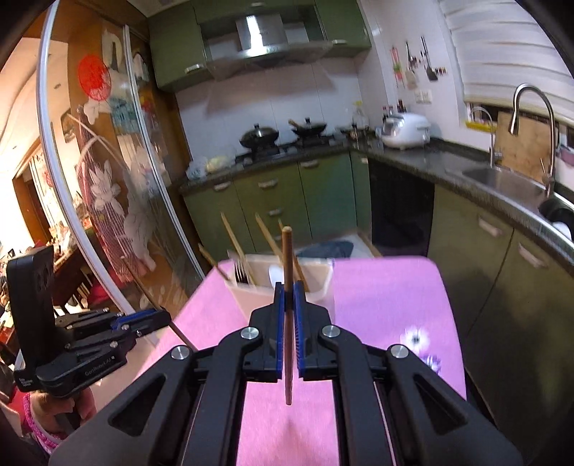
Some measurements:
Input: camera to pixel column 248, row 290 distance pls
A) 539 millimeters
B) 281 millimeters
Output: B)
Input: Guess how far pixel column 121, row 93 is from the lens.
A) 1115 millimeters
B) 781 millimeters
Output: B)
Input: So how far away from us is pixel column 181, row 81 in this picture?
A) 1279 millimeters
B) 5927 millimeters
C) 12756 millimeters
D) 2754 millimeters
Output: A)
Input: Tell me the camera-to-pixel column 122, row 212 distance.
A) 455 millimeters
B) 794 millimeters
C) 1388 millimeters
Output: B)
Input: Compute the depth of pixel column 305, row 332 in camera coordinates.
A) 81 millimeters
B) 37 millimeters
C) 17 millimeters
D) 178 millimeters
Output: A)
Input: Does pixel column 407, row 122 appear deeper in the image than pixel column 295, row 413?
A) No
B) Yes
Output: B)
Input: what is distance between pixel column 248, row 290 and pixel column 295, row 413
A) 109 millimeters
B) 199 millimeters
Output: B)
